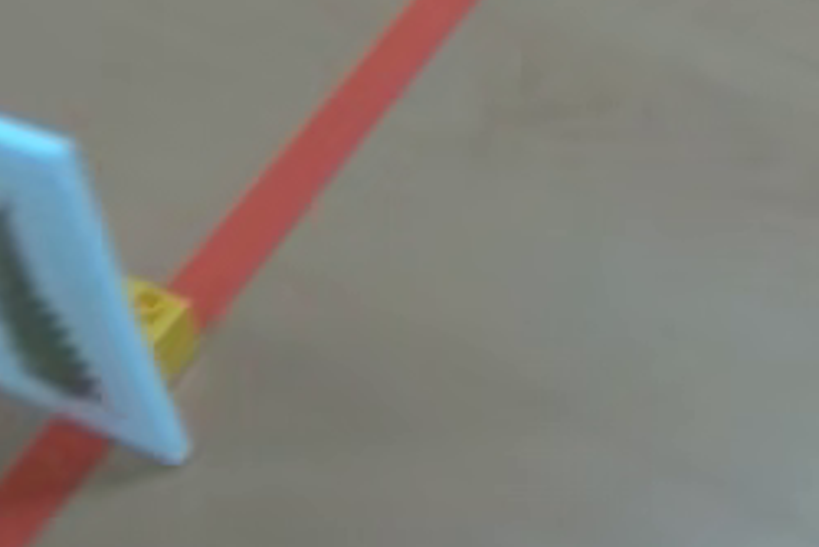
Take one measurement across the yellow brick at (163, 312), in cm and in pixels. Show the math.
Real size ≈ 2.5 cm
Edges: (150, 282), (187, 363)
Size in pixels = sqrt((187 - 150)^2 + (363 - 282)^2) = 89 px
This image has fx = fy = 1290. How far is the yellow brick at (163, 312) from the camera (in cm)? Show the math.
Depth = focal length * real size / size in pixels = 1290 * 2.5 / 89 = 36.2 cm
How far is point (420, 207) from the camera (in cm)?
40.2
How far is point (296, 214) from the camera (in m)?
0.40
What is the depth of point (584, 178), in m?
0.41
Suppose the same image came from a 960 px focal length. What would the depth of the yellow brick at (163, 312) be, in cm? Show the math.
Depth = focal length * real size / size in pixels = 960 * 2.5 / 89 = 27.0 cm
